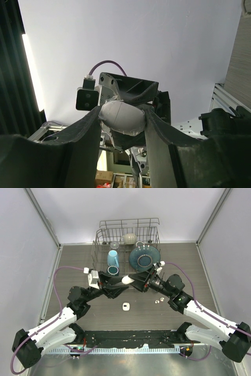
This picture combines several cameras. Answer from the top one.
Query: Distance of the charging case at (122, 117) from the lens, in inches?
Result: Roughly 4.9 in.
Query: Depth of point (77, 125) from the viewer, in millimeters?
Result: Point (77, 125) sits about 95 mm away.
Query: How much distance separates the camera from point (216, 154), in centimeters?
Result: About 3.8 cm.
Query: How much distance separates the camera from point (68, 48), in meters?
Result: I'd say 0.736 m.
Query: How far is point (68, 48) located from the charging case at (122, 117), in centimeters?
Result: 71.2 cm
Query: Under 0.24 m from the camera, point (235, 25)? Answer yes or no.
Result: no
